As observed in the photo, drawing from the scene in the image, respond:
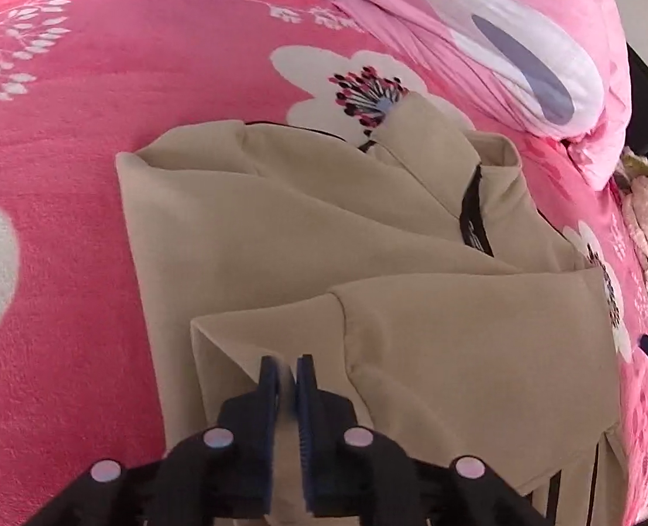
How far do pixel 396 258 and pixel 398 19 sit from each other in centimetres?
38.1

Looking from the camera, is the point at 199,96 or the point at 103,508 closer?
the point at 103,508

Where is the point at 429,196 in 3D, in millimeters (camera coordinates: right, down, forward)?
(81, -50, 263)

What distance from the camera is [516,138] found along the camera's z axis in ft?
1.551

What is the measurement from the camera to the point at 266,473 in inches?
2.67

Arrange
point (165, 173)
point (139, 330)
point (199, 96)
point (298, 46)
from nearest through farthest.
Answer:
point (139, 330) < point (165, 173) < point (199, 96) < point (298, 46)

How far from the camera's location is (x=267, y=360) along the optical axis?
0.112 meters

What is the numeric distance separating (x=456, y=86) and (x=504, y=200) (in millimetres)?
218

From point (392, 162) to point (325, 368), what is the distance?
0.563 feet

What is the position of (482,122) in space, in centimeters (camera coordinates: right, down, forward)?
(21.8, -18.9, 42.7)

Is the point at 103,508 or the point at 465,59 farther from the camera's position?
the point at 465,59

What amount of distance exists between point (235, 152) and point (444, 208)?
16.5cm

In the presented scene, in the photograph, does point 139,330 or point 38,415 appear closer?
point 38,415

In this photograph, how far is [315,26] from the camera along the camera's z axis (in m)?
0.358

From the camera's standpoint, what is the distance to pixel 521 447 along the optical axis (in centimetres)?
17.9

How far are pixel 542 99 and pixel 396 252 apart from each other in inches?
16.05

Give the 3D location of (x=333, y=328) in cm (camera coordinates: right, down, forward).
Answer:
(0.5, 2.8, 15.5)

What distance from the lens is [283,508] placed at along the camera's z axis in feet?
0.333

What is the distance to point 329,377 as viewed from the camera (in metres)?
0.144

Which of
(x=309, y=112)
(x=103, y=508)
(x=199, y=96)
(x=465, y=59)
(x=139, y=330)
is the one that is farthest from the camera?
(x=465, y=59)

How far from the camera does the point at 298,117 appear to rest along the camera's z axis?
265mm

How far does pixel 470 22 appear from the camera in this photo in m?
0.334

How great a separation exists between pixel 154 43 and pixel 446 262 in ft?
0.931
